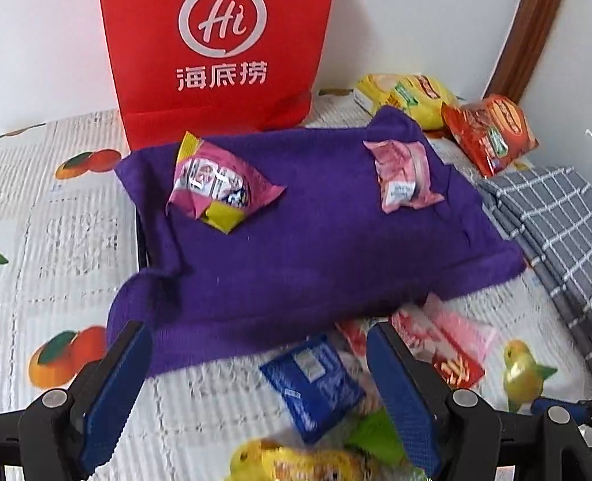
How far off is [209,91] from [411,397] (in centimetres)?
35.3

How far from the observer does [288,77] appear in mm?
366

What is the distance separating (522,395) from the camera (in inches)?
9.74

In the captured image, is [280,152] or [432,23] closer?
[280,152]

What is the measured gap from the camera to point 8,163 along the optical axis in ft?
1.104

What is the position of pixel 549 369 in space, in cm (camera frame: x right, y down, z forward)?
(25.3, 12.5, 26.6)

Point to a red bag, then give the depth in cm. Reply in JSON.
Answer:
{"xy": [219, 23], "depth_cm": 28.5}

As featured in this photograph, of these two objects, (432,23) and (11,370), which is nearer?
(11,370)

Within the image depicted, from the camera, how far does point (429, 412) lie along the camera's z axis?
7.1cm

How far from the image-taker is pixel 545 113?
21.75 inches

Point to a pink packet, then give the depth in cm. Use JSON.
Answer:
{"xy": [457, 336], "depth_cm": 26.1}

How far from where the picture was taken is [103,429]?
6.7 centimetres

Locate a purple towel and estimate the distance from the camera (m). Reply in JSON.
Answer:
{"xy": [312, 249], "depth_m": 0.316}

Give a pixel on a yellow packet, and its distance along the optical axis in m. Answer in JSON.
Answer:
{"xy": [324, 480], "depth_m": 0.162}

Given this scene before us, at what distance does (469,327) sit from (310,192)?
0.202m

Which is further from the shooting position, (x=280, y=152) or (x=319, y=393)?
(x=280, y=152)

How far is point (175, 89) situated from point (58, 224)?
0.184m

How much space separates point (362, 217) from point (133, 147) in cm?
26.9

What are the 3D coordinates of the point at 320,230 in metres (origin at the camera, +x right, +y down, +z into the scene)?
(0.023, -0.009, 0.330)

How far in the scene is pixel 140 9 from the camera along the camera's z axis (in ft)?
0.805

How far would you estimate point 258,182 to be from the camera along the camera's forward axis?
1.063 ft

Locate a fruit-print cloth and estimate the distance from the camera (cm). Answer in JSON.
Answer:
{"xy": [34, 203], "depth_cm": 30.4}

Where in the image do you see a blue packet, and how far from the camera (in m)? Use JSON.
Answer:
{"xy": [312, 382], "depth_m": 0.213}
